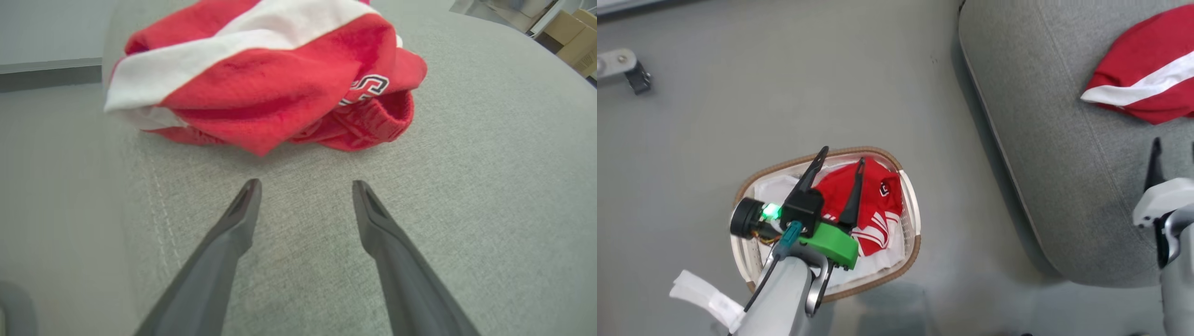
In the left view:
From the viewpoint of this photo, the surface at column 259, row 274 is 11.8 cm away.
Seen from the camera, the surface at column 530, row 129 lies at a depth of 21.5 cm.
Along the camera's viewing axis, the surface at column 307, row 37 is 11.1 cm out.
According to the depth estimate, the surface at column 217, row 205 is 13.4 cm from the camera.
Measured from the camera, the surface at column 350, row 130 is 14.2 cm away.
